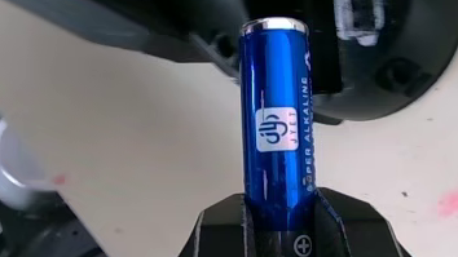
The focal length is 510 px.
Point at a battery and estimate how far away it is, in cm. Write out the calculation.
Location: (274, 60)
Edge pixels: (243, 147), (311, 144)
Size in the image = √((311 − 243)² + (147 − 144)²) = 68 px
Physical size ≈ 1.3 cm
Distance from the camera = focal length × physical size ÷ size in the image = 510 × 1.3 ÷ 68 = 9.8 cm
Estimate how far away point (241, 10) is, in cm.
11.5
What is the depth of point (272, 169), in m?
0.096
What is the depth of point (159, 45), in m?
0.128
